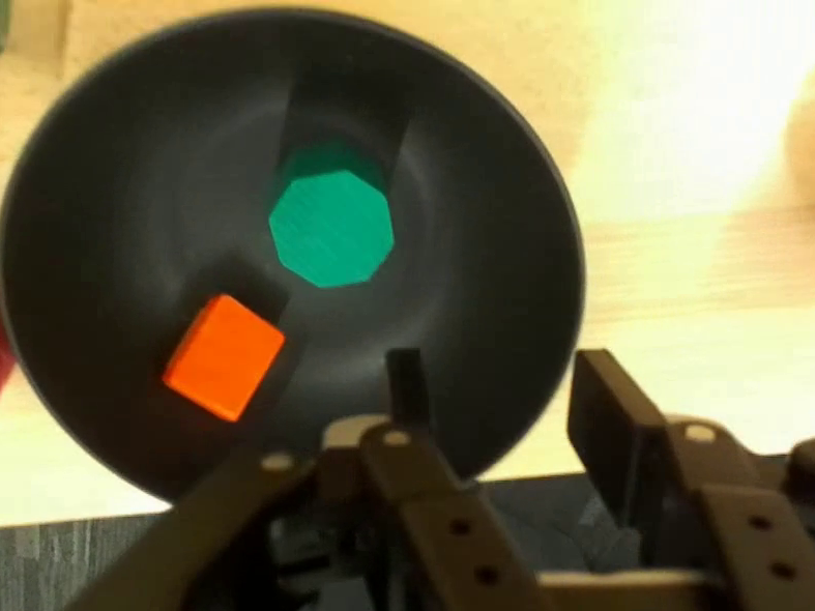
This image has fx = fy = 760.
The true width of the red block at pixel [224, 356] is 3.2 cm.
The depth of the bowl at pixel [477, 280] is 26.8 cm.
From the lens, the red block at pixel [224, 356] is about 27.3 cm away.
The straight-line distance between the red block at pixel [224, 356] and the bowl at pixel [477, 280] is 9.4 cm.
